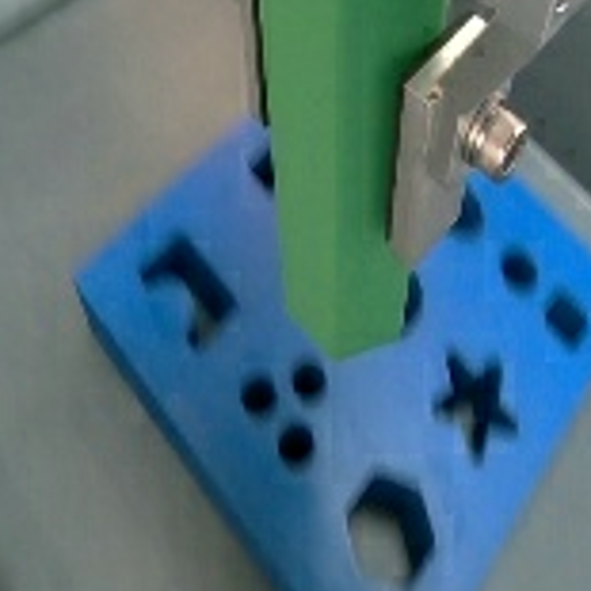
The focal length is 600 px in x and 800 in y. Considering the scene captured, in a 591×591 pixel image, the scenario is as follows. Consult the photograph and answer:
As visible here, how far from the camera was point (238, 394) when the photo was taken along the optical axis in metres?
0.304

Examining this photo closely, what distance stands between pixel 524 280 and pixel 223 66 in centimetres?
25.0

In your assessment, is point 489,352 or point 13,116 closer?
point 489,352

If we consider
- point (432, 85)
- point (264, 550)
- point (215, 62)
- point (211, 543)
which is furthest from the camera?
point (215, 62)

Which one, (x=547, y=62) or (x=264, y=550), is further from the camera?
(x=547, y=62)

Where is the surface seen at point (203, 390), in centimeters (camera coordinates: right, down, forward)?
(-4.6, 3.6, 30.4)

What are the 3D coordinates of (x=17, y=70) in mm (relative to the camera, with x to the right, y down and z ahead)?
(-204, -124, 439)

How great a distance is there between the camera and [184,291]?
12.73 inches

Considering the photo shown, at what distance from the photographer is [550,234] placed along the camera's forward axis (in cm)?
35.2

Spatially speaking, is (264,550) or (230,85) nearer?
(264,550)

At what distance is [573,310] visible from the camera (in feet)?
1.115

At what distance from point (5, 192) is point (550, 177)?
1.255 feet

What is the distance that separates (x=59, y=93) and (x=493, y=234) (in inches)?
12.28

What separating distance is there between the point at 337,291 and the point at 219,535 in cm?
20.0

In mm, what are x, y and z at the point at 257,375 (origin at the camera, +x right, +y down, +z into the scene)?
(-19, 31, 310)

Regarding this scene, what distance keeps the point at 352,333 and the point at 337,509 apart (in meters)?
0.129

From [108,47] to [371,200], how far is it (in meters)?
0.370

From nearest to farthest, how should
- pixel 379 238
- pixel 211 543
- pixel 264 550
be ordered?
pixel 379 238 < pixel 264 550 < pixel 211 543

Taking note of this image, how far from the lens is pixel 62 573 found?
315 millimetres

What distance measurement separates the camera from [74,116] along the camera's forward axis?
1.396 feet

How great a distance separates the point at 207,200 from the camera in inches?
13.62

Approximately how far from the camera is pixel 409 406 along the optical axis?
12.11 inches

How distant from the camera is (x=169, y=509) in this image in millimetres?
331
